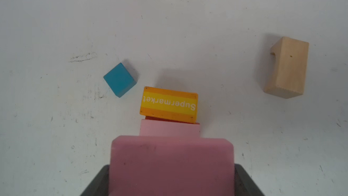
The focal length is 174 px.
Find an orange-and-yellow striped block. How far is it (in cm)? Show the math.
Pixel: (169, 104)
Opposite edges: (141, 101), (197, 108)
Apparent size = √((197 - 141)² + (108 - 101)²) = 56 px
Real size ≈ 5.7 cm
Depth = focal length × real size / apparent size = 174 × 5.7 / 56 = 17.7 cm
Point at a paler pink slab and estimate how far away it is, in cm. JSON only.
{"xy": [170, 129], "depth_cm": 16.7}
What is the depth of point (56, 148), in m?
0.22
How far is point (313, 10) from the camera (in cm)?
23.9
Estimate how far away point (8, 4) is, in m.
0.29
